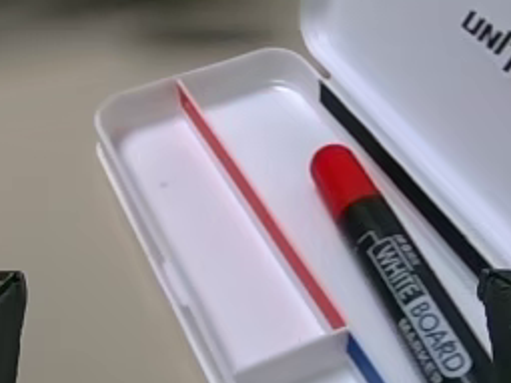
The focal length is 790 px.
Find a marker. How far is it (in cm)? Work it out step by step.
Position in the image: (447, 353)
Edges: (396, 326), (448, 295)
Apparent size = sqrt((448 - 396)^2 + (326 - 295)^2) = 61 px
True size: about 1.6 cm
Distance = focal length * true size / apparent size = 790 * 1.6 / 61 = 20.7 cm
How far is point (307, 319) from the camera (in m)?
0.228
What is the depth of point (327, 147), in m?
0.262
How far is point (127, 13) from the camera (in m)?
0.359
